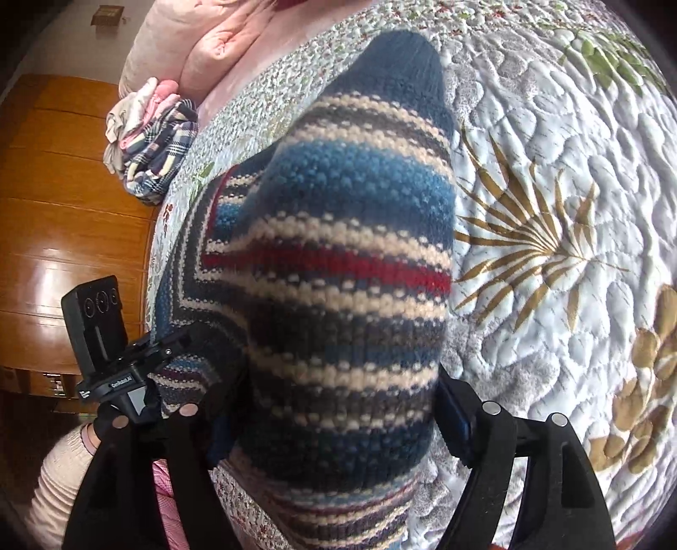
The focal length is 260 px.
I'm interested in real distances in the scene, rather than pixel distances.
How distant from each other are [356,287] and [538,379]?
9.2 centimetres

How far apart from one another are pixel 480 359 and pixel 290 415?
8.6 cm

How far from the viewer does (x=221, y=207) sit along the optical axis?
0.582ft

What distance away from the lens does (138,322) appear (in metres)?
1.470

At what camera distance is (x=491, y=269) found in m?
0.105

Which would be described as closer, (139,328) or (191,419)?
(191,419)

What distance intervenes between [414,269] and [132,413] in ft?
0.742

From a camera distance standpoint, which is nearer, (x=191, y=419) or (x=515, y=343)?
(x=191, y=419)

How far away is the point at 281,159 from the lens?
3.21 inches

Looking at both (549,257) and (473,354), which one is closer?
(549,257)

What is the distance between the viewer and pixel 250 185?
175 mm

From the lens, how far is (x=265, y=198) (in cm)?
8.1

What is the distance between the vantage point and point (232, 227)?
17.2 cm

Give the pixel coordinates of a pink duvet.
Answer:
(211, 42)

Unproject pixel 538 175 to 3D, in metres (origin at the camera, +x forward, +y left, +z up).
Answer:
(0.089, -0.097, 0.054)

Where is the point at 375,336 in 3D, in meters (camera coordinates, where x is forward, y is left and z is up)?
(0.074, -0.011, -0.014)

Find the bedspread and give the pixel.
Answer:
(550,169)

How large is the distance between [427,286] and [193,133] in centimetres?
74.9

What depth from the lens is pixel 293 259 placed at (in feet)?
0.248
